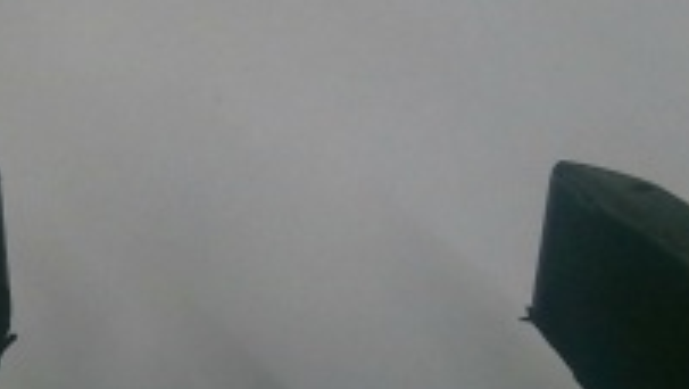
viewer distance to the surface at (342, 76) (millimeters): 187
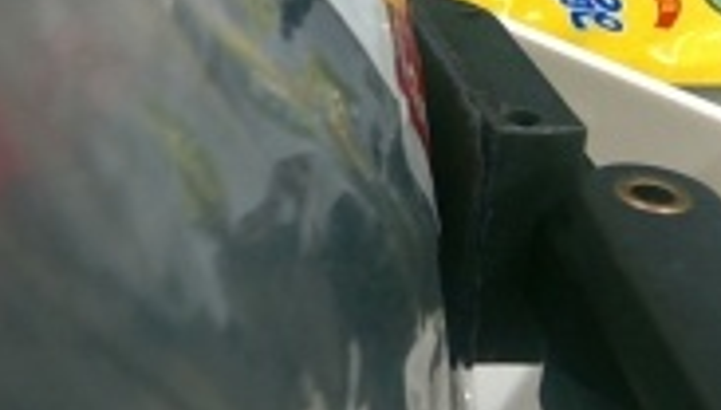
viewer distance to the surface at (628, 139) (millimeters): 193
